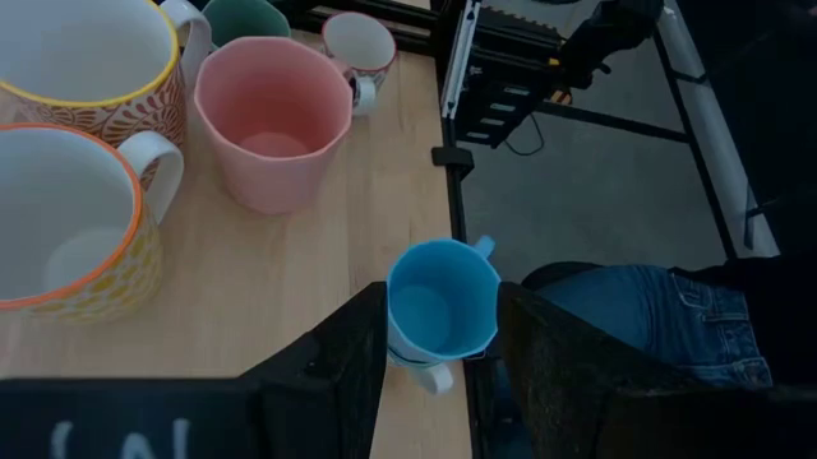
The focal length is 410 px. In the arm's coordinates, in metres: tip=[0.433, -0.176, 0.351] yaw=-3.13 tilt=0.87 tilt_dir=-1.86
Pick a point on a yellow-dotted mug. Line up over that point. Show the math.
Yellow-dotted mug: at (81, 247)
Where the gripper would land: (328, 391)
Offset right in the picture ≈ -0.169 m
Offset up in the picture ≈ 0.080 m
Picture right, in the arm's axes = (cos(yaw), sin(yaw)) = (cos(-3.13), sin(-3.13)) = (-1.000, -0.012)
Picture up, in the arm's axes = (-sin(yaw), cos(yaw)) = (0.012, -1.000)
Move = offset right × picture right + offset up × picture up = -0.169 × (-1.000, -0.012) + 0.080 × (0.012, -1.000) = (0.170, -0.078) m
Goal = tip + move = (0.433, -0.176) + (0.170, -0.078) = (0.603, -0.254) m
Distance to move = √(0.170² + (-0.078)²) = 0.187 m
Lined up before moving (within 0.02 m)? 0.187 ≥ 0.02, so no
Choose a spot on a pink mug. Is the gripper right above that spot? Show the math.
Pink mug: at (273, 89)
Where the gripper would land: (328, 391)
Offset right in the picture ≈ -0.066 m
Offset up in the picture ≈ 0.183 m
Picture right, in the arm's axes = (cos(yaw), sin(yaw)) = (cos(-3.13), sin(-3.13)) = (-1.000, -0.012)
Picture up, in the arm's axes = (-sin(yaw), cos(yaw)) = (0.012, -1.000)
Move = offset right × picture right + offset up × picture up = -0.066 × (-1.000, -0.012) + 0.183 × (0.012, -1.000) = (0.068, -0.182) m
Goal = tip + move = (0.433, -0.176) + (0.068, -0.182) = (0.501, -0.358) m
Distance to move = √(0.068² + (-0.182)²) = 0.194 m
Lined up (within 0.02 m)? 0.194 ≥ 0.02, so no
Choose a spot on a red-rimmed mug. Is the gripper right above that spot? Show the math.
Red-rimmed mug: at (359, 40)
Where the gripper would land: (328, 391)
Offset right in the picture ≈ -0.004 m
Offset up in the picture ≈ 0.314 m
Picture right, in the arm's axes = (cos(yaw), sin(yaw)) = (cos(-3.13), sin(-3.13)) = (-1.000, -0.012)
Picture up, in the arm's axes = (-sin(yaw), cos(yaw)) = (0.012, -1.000)
Move = offset right × picture right + offset up × picture up = -0.004 × (-1.000, -0.012) + 0.314 × (0.012, -1.000) = (0.008, -0.314) m
Goal = tip + move = (0.433, -0.176) + (0.008, -0.314) = (0.441, -0.490) m
Distance to move = √(0.008² + (-0.314)²) = 0.314 m
Lined up (within 0.02 m)? 0.314 ≥ 0.02, so no
